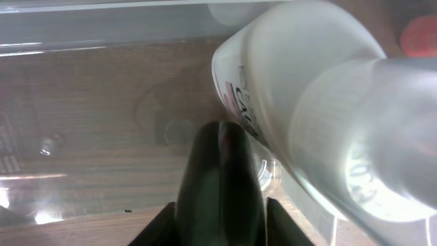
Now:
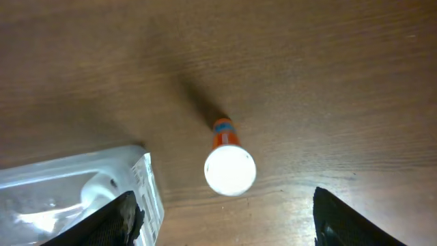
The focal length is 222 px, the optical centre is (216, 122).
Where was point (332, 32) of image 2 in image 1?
out of view
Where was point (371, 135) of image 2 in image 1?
out of view
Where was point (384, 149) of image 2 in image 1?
out of view
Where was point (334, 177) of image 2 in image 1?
out of view
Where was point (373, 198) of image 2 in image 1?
out of view
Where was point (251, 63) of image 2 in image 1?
out of view
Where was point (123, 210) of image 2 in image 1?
on the gripper
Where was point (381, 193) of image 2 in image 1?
out of view
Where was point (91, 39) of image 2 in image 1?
out of view
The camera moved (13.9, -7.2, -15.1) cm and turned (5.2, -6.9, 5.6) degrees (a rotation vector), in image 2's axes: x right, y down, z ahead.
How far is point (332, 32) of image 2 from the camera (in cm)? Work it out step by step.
In image 1: out of view, so can't triangulate
Depth ≈ 25.9 cm
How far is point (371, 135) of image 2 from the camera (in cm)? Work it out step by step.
In image 1: out of view, so can't triangulate
Depth ≈ 28.2 cm
